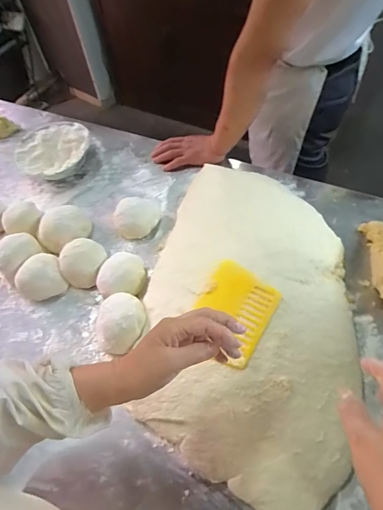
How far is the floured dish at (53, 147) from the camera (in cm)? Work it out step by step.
Opposite edges: (14, 151), (88, 151)
True size ≈ 18.4 cm
Size in the image = 88 − 14 = 74 px
Focal length ≈ 350 px
Distance from the camera = focal length × true size ÷ size in the image = 350 × 18.4 ÷ 74 = 87.0 cm
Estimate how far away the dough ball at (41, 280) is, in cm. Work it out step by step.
Opposite edges: (15, 287), (59, 268)
True size ≈ 9.3 cm
Size in the image = √((59 − 15)² + (287 − 268)²) = 48 px
Distance from the camera = focal length × true size ÷ size in the image = 350 × 9.3 ÷ 48 = 67.8 cm
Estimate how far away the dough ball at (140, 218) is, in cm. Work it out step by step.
Opposite edges: (113, 217), (161, 217)
True size ≈ 10.5 cm
Size in the image = 161 − 113 = 48 px
Distance from the camera = focal length × true size ÷ size in the image = 350 × 10.5 ÷ 48 = 76.6 cm
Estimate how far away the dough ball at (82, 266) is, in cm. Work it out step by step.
Opposite edges: (82, 237), (82, 288)
True size ≈ 10.1 cm
Size in the image = 288 − 237 = 51 px
Distance from the camera = focal length × true size ÷ size in the image = 350 × 10.1 ÷ 51 = 69.3 cm
